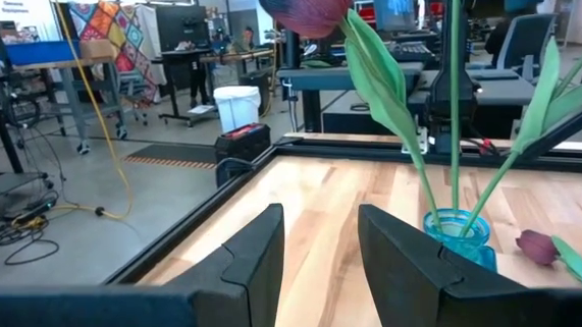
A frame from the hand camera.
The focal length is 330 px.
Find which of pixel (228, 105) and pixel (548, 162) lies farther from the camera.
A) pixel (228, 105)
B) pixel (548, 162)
A
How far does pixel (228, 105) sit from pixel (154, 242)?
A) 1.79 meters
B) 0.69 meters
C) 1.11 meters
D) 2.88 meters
D
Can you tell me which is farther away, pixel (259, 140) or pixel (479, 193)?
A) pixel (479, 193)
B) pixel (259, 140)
B
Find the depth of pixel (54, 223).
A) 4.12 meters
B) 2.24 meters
B
